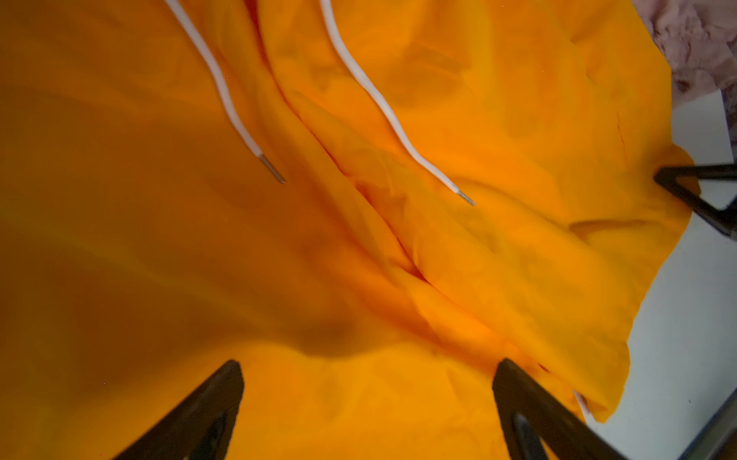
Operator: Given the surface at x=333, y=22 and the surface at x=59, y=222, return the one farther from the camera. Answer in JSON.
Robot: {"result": "surface at x=333, y=22"}
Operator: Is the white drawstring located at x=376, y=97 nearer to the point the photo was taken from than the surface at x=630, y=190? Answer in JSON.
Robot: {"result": true}
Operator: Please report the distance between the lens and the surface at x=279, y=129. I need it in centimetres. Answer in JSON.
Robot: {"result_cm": 15.2}
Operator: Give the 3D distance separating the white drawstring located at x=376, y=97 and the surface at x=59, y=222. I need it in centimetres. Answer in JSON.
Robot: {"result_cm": 17.6}
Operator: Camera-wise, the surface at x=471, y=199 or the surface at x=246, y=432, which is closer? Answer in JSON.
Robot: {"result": "surface at x=246, y=432"}
